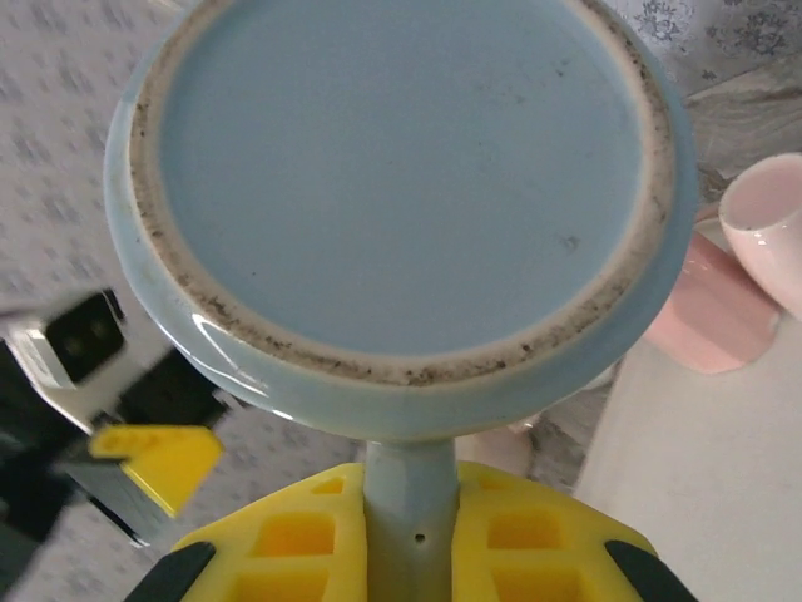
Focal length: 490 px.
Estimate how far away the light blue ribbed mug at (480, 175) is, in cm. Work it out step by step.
True size ≈ 9.1 cm
Edges: (216, 382), (642, 49)
Size in the image = √((642 − 216)² + (382 − 49)²) = 541 px
Distance = focal length × true size / size in the image = 490 × 9.1 / 541 = 8.2 cm
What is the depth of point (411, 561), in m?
0.07
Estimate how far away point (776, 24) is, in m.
0.42
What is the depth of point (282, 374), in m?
0.07
